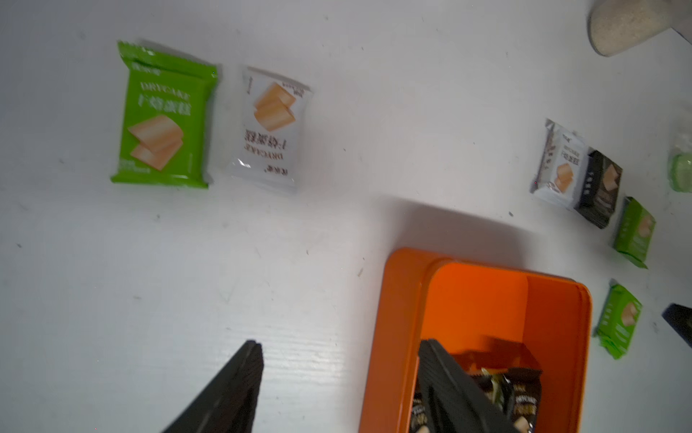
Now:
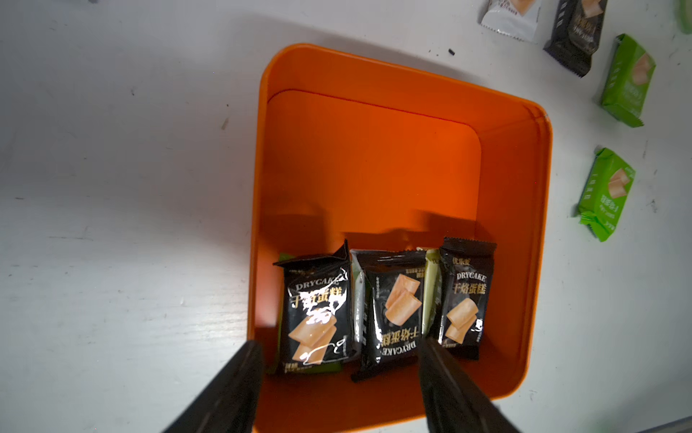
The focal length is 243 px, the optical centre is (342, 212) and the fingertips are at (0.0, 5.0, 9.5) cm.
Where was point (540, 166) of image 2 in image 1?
[581, 324]
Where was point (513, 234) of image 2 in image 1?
[558, 368]
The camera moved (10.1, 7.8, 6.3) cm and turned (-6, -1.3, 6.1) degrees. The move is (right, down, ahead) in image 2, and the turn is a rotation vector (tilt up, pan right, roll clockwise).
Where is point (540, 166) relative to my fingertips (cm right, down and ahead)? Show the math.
In image 1: (581, 324)
Lens distortion: small, but non-square pixels can throw off triangulation
Depth ≈ 16.3 cm
Right of the camera ≈ 13.3 cm
Down from the camera ≈ -2.9 cm
From the fingertips = (right, down, depth) − fingertips = (13.3, -2.9, 16.3) − (0.0, 5.0, 9.5) = (13.3, -7.9, 6.8) cm
Would the fingertips close on that exact spot? no
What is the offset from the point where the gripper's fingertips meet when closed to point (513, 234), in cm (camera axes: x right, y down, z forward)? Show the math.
In image 1: (558, 368)
Lens distortion: small, but non-square pixels can throw off triangulation
Depth ≈ 18.0 cm
Right of the camera = (x − centre x) × depth / focal length = (513 − 342) × 18.0 / 243 = 12.7 cm
Down from the camera = (y − centre y) × depth / focal length = (234 − 212) × 18.0 / 243 = 1.6 cm
From the fingertips = (right, down, depth) − fingertips = (12.7, 1.6, 18.0) − (0.0, 5.0, 9.5) = (12.7, -3.4, 8.5) cm
Would the fingertips close on that exact spot? no
